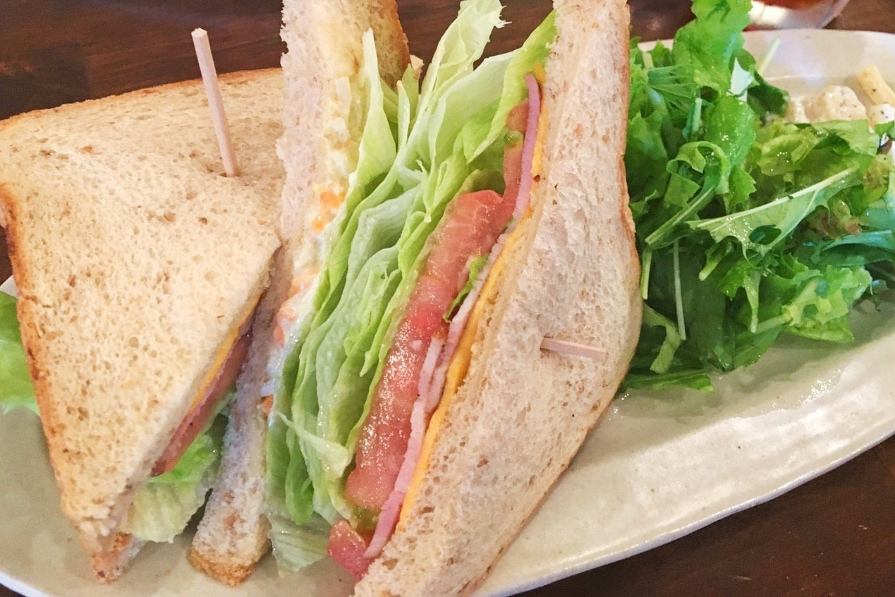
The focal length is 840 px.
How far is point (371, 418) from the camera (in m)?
0.196
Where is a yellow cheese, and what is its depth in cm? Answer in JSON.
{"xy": [470, 334], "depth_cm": 18.4}
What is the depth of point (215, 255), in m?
0.206
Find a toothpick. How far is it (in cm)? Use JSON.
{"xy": [214, 100], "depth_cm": 20.2}
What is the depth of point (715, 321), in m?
0.236
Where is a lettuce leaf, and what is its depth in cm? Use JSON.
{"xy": [176, 491], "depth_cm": 20.7}
